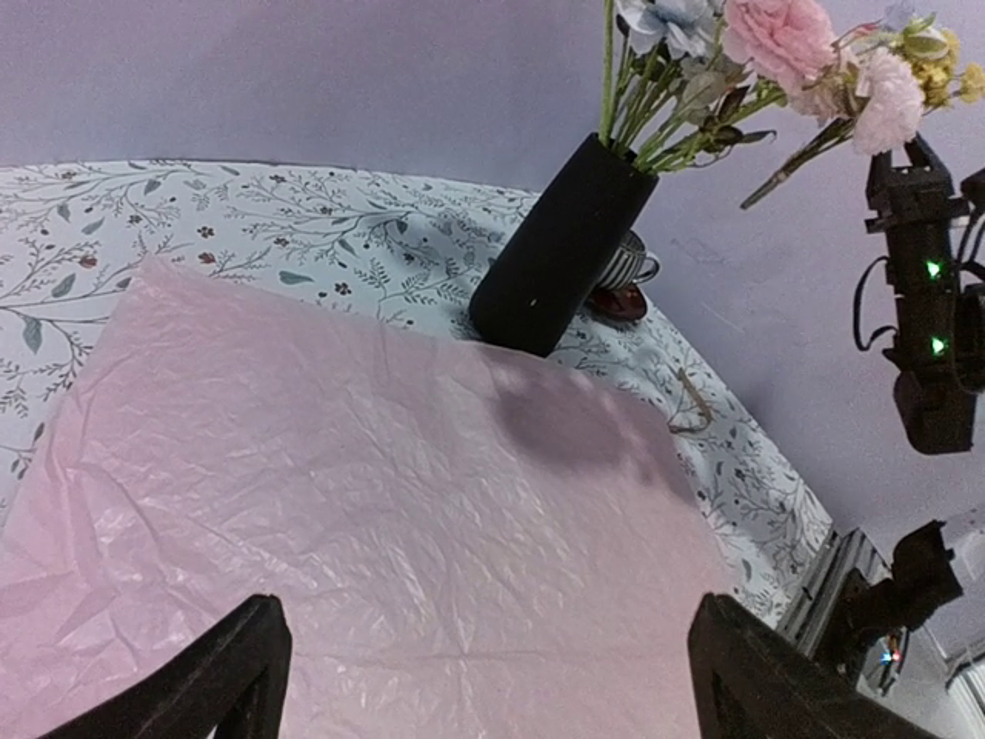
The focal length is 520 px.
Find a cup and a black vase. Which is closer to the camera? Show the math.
Cup: pixel (634, 265), depth: about 65.1 cm
Black vase: pixel (556, 257), depth: about 43.8 cm
Comparison: 43.8 < 65.1
Closer to the camera: black vase
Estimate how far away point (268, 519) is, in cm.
27.9
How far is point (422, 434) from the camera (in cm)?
38.2
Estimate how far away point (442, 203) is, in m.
0.67
